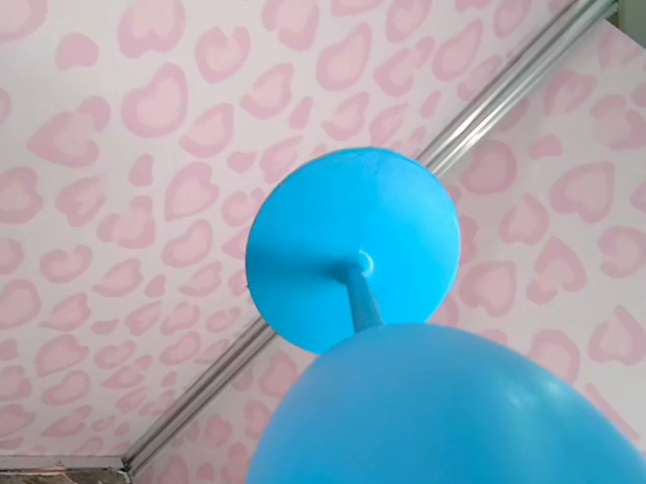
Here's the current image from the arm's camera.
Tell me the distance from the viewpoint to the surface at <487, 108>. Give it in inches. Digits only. 34.0
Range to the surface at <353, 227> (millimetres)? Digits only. 203
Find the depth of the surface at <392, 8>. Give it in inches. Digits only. 26.9
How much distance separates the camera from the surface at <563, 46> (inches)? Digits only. 33.3
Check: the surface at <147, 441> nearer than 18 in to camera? No
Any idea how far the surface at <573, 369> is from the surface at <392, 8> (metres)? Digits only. 0.451
